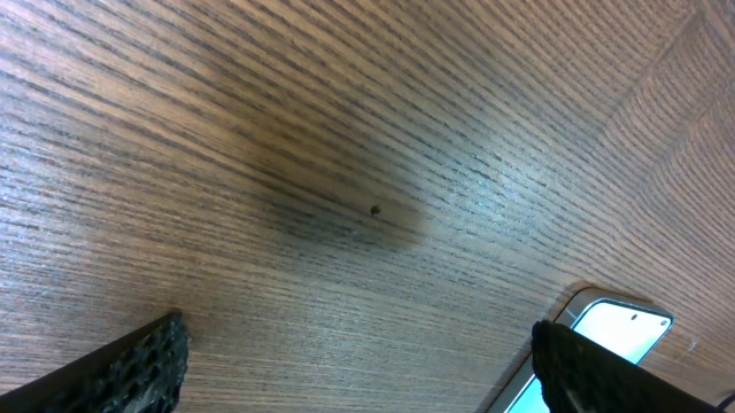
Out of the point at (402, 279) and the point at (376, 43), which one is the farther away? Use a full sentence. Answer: Between the point at (402, 279) and the point at (376, 43), the object deeper in the scene is the point at (402, 279).
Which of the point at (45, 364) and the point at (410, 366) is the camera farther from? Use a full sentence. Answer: In terms of distance to the camera, between the point at (45, 364) and the point at (410, 366) the larger belongs to the point at (410, 366).
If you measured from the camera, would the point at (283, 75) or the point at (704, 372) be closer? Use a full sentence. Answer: Between the point at (283, 75) and the point at (704, 372), the one that comes first in depth is the point at (283, 75).
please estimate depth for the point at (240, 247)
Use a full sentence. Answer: The range from the camera to the point at (240, 247) is 9.3 centimetres.
